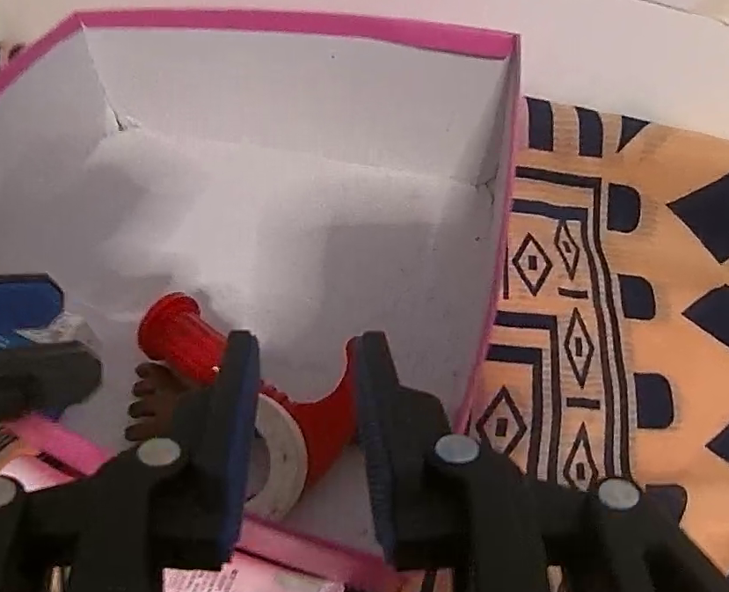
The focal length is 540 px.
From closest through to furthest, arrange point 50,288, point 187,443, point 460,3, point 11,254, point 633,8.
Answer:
point 187,443, point 50,288, point 633,8, point 460,3, point 11,254

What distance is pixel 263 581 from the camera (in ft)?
0.587

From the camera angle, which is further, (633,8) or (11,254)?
(11,254)

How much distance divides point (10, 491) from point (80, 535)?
12 mm

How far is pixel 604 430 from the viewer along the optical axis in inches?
9.14

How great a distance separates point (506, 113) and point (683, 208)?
5.38 inches

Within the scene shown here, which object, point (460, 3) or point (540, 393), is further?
point (460, 3)

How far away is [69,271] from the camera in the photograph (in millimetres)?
291

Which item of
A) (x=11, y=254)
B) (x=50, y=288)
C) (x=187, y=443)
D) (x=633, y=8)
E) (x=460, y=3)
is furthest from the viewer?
(x=11, y=254)

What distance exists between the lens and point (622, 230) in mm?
308

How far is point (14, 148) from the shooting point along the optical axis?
28.0 centimetres

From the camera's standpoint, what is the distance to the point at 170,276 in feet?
0.944

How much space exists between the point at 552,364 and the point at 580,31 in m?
0.183

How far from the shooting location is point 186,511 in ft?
0.235

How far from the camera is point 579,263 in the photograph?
0.968 ft

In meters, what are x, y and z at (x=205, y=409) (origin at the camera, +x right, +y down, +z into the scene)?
(-0.028, 0.021, 0.093)

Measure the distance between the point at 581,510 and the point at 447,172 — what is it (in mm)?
270

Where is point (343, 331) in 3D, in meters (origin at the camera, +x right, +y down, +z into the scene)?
(-0.010, 0.017, 0.267)

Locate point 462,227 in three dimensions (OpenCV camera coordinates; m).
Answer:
(0.056, -0.038, 0.302)

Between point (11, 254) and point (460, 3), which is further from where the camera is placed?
point (11, 254)

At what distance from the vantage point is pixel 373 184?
32.5cm

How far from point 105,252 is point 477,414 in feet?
0.752

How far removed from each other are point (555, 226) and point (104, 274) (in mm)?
269
